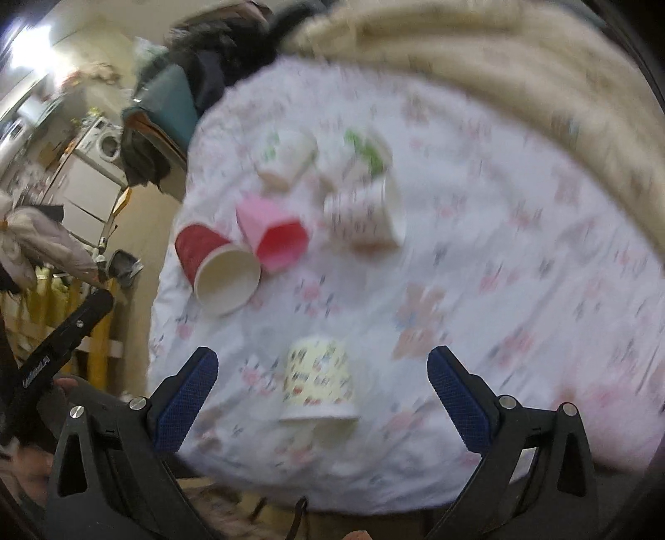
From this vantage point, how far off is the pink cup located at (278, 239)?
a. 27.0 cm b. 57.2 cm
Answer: a
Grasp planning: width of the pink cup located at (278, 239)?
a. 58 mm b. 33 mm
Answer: a
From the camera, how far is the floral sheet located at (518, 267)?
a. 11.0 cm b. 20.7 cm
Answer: b
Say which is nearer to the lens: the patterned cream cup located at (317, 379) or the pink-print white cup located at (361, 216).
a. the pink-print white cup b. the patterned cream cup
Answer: b
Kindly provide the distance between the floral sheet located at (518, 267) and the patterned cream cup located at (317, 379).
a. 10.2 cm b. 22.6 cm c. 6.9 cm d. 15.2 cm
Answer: b
